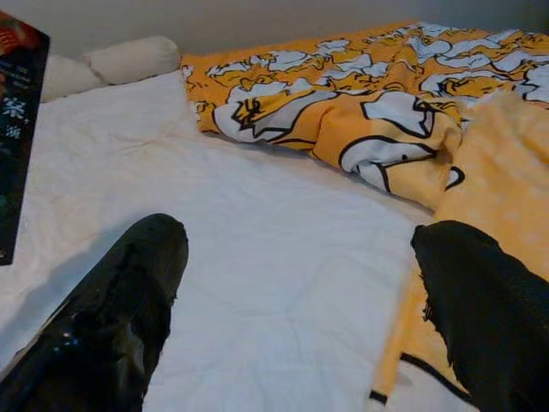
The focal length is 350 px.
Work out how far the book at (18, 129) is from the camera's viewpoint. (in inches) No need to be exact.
It's about 11 inches away.
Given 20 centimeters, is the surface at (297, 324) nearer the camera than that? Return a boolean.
False
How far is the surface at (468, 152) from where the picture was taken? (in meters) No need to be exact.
Approximately 0.35 meters.
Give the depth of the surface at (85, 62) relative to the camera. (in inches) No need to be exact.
It's roughly 42 inches from the lens.
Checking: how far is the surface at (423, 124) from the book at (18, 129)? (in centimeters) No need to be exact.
I'd say 40 centimeters.
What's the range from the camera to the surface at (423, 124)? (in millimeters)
It's roughly 403 millimeters from the lens.
